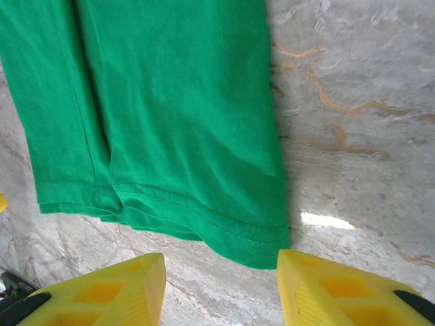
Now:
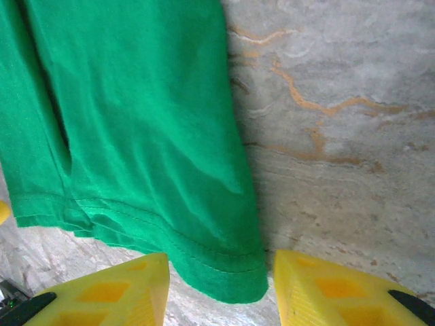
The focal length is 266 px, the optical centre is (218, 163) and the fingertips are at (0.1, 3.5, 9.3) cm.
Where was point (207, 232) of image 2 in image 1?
[243, 209]
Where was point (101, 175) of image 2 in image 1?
[140, 162]
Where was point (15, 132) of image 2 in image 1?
[48, 124]
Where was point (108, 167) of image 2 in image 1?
[147, 155]
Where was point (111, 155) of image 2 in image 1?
[152, 144]
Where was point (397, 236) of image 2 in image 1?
[400, 211]
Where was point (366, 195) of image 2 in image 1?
[376, 178]
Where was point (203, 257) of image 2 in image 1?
[238, 230]
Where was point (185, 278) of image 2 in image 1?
[218, 251]
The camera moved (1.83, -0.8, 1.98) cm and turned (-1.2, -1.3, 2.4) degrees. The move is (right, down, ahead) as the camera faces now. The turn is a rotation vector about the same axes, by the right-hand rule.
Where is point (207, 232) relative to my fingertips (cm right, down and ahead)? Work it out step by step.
In image 1: (243, 209)
Lens distortion: small
Without the rotation = (243, 209) rotated by (1.2, 1.3, -2.4) degrees = (251, 202)
Disparity in x = 251 - 207 = 44 px
Pixels from centre = 251 - 218 = 33 px
Depth = (focal length × move right - pixels from centre × move ahead) / disparity = (266 × 1.83 - 33 × 1.98) / 44 = (486.78 - 65.34) / 44 = 421.44 / 44 = 9.6 cm
Right of the camera = (x - centre x) × depth / focal length = (207 - 218) × 9.6 / 266 = -0.4 cm
Down from the camera = (y - centre y) × depth / focal length = (232 - 163) × 9.6 / 266 = 2.5 cm
Offset = (right, down, depth) - fingertips = (-0.4, 2.5, 9.6) - (0.1, 3.5, 9.3) = (-0.5, -1.0, 0.3) cm
Would the fingertips close on that exact spot? maybe
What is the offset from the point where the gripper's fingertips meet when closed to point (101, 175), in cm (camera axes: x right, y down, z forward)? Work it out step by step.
In image 1: (140, 162)
Lens distortion: small
Without the rotation = (140, 162) rotated by (1.2, 1.3, -2.4) degrees = (146, 160)
Disparity in x = 146 - 101 = 45 px
Pixels from centre = 146 - 218 = -72 px
Depth = (focal length × move right - pixels from centre × move ahead) / disparity = (266 × 1.83 - (-72) × 1.98) / 45 = (486.78 - (-142.56)) / 45 = 629.34 / 45 = 14.0 cm
Right of the camera = (x - centre x) × depth / focal length = (101 - 218) × 14.0 / 266 = -6.2 cm
Down from the camera = (y - centre y) × depth / focal length = (175 - 163) × 14.0 / 266 = 0.6 cm
Offset = (right, down, depth) - fingertips = (-6.2, 0.6, 14.0) - (0.1, 3.5, 9.3) = (-6.3, -2.9, 4.7) cm
Would the fingertips close on that exact spot? no
